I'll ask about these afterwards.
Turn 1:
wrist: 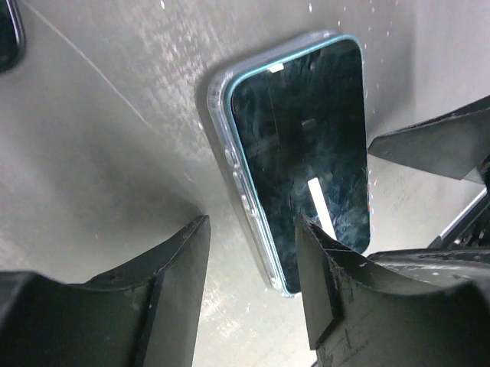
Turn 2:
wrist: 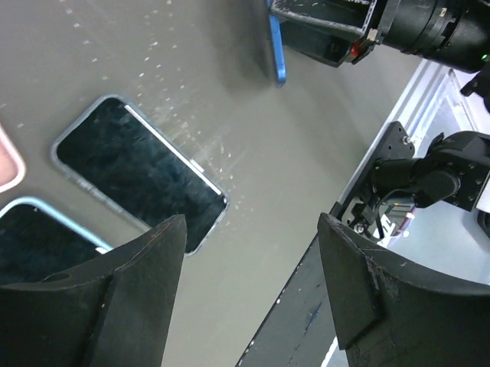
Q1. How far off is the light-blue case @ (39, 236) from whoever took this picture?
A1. Roughly 8.5 inches.

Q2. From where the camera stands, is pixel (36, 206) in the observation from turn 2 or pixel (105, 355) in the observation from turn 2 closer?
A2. Pixel (105, 355) in the observation from turn 2 is in front.

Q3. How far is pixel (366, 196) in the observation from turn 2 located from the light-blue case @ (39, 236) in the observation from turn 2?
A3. Estimated: 15.0 inches.

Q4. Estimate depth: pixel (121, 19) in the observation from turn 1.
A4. It's 4.0 inches away.

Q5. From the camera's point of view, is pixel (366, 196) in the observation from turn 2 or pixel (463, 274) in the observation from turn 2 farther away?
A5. I think pixel (463, 274) in the observation from turn 2.

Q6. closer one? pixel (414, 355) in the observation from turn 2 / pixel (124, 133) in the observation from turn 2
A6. Pixel (414, 355) in the observation from turn 2 is closer.

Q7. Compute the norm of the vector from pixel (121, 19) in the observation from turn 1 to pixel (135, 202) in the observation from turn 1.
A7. It comes to 2.8 inches.

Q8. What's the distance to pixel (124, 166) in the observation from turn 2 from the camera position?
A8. Maybe 9.8 inches.

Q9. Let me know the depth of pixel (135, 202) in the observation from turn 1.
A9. That's 5.1 inches.

